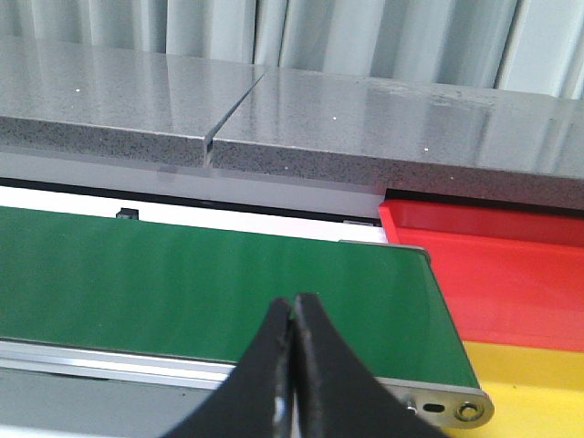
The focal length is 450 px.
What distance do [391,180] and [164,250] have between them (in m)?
0.290

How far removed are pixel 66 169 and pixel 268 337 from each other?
0.566 m

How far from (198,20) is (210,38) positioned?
5.2 centimetres

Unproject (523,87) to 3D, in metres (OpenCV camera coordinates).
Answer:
(0.542, -0.291, 1.071)

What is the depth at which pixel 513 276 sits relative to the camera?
48.4 centimetres

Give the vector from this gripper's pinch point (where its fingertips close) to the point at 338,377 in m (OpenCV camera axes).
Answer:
(0.007, -0.003, -0.041)

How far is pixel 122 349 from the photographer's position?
0.256m

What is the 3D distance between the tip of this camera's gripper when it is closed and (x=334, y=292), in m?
0.205

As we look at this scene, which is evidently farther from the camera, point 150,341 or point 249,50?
point 249,50

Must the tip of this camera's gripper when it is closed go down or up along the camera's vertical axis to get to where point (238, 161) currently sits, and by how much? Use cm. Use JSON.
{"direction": "up", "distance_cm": 9.0}

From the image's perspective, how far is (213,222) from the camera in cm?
54.0

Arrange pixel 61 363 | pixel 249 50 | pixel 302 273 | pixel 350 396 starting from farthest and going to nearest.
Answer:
pixel 249 50 → pixel 302 273 → pixel 61 363 → pixel 350 396

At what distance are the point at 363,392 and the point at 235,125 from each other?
0.541 meters

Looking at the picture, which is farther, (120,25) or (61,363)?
(120,25)

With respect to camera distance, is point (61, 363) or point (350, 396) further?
point (61, 363)

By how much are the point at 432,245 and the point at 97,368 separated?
392mm

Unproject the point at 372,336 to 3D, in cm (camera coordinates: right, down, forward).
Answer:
(4.9, 8.0, 28.2)

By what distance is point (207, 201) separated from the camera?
58.0 cm

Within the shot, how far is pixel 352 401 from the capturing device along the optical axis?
0.069 metres

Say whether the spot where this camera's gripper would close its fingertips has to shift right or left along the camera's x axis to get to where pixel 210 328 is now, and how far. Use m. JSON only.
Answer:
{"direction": "left", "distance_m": 0.053}

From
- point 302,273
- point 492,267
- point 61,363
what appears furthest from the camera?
point 492,267

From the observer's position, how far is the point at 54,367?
0.257 m

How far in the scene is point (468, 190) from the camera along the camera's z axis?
0.526 m

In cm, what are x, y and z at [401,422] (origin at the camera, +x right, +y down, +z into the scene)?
(1.5, 3.0, 6.3)

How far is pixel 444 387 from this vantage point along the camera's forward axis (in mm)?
248

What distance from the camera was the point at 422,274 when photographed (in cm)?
35.0

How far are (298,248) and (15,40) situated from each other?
1069mm
